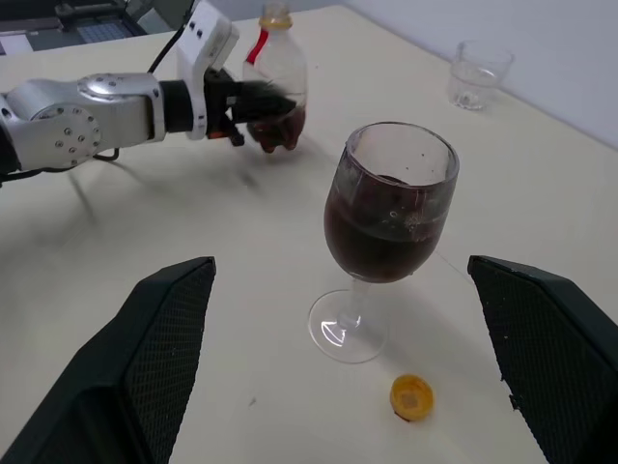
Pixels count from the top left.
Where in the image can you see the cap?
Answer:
(412, 396)
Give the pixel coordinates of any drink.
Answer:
(379, 243)
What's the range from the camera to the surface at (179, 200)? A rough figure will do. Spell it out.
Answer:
Forty centimetres.
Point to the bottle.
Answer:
(287, 66)
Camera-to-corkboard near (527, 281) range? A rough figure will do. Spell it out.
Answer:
Not found.
